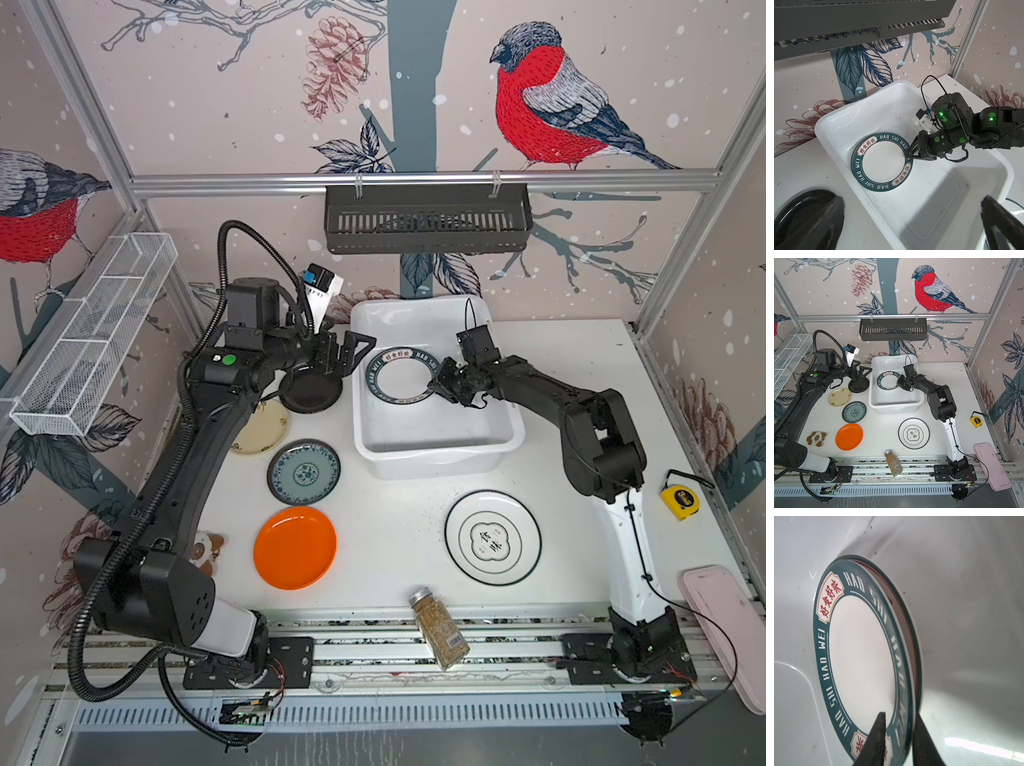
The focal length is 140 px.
(1) Is the dark lettered plate at pixel <882, 162> less than 6 inches away from the gripper tips or not? Return a boolean.
Solution: False
(2) Figure out the distance from the fingertips to the black plate at pixel <799, 216>.
Solution: I'd put it at 15.6 inches.
